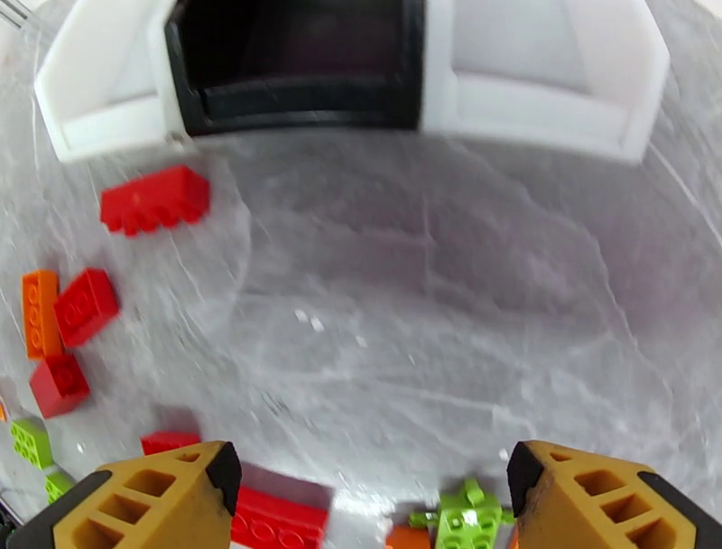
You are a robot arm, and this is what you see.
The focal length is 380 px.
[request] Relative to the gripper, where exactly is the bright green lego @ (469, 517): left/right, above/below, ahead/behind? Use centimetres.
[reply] 4.8 right, 9.3 down, 2.5 forward
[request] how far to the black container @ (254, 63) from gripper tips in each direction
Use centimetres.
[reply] 7.5 left, 11.1 up, 18.2 forward
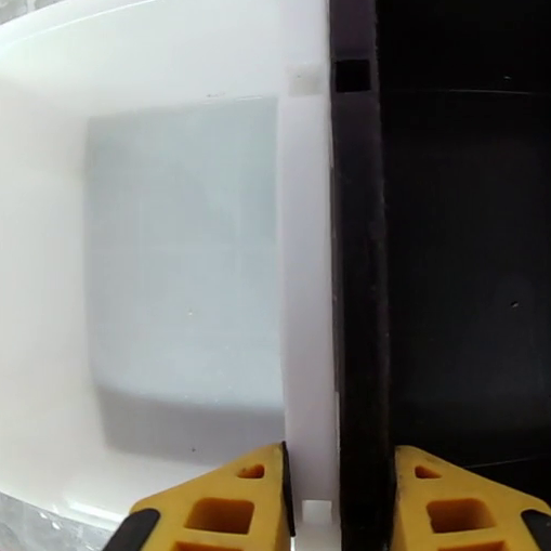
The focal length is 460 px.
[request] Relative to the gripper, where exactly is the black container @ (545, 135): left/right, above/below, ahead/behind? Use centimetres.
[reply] 7.7 right, 4.9 up, 9.8 forward
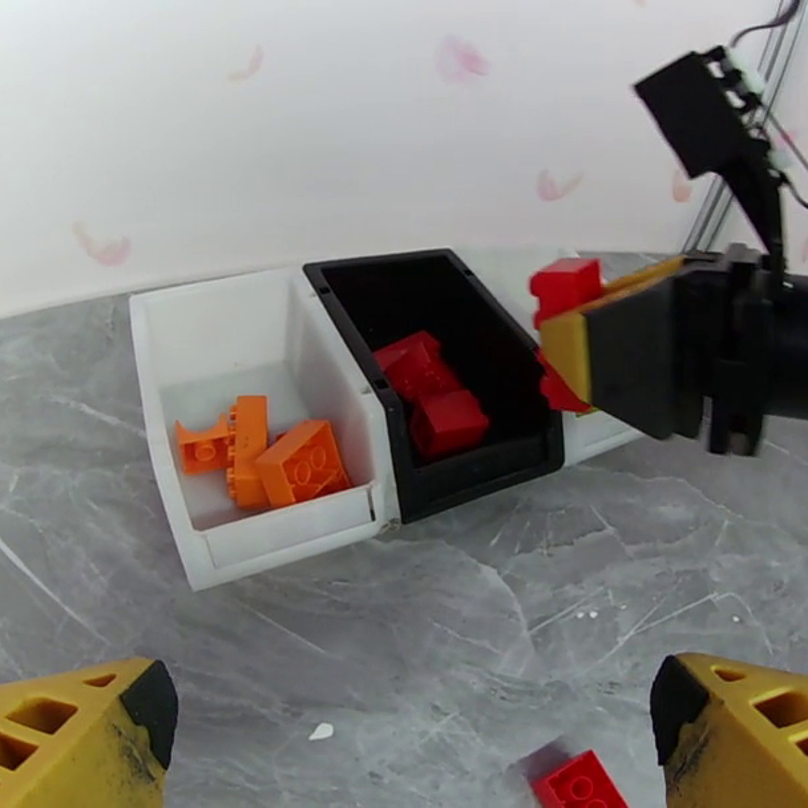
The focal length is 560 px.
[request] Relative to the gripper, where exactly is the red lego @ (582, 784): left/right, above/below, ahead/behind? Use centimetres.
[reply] 8.3 right, 18.4 down, 5.8 forward
